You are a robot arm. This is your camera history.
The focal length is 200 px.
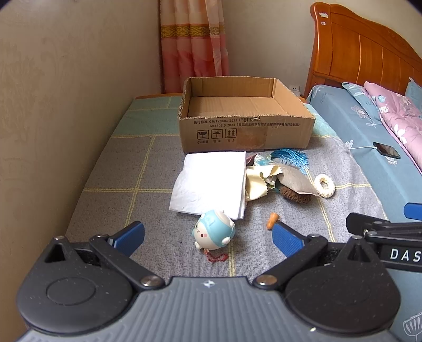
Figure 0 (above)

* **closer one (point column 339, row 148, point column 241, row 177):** point column 241, row 177
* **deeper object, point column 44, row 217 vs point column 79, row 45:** point column 79, row 45
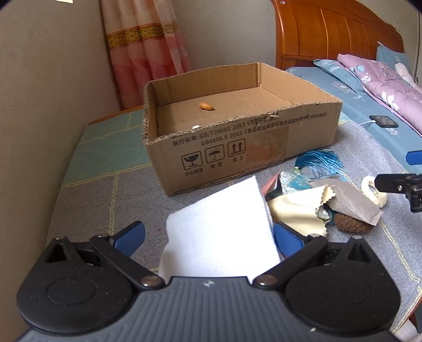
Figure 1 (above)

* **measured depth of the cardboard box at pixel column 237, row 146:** 8 in
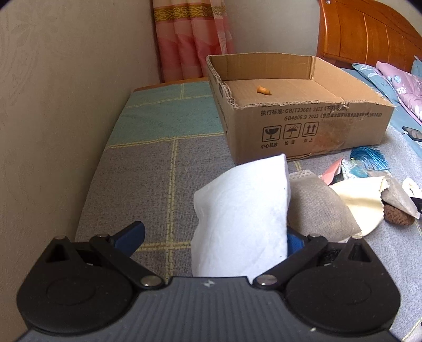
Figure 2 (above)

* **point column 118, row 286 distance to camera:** 2 in
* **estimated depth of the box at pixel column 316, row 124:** 7 in
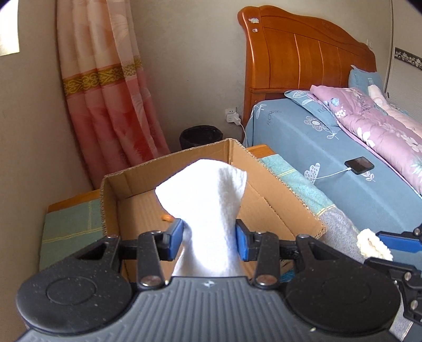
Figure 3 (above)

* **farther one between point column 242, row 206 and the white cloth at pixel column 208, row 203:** point column 242, row 206
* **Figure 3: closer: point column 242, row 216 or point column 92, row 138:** point column 242, row 216
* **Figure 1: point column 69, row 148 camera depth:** 13 in
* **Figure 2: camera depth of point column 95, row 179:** 9 in
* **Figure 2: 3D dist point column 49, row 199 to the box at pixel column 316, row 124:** 12 in
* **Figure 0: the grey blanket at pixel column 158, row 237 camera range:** 10 in
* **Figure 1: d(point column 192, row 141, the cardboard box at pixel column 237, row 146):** 2 in
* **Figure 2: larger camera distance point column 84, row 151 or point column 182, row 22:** point column 182, row 22
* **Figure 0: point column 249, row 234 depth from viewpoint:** 10 in
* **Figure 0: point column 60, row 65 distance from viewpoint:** 9 in
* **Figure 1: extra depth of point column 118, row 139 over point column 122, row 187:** 3 in
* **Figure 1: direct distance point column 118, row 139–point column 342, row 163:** 15 in
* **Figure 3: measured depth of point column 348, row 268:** 2 in
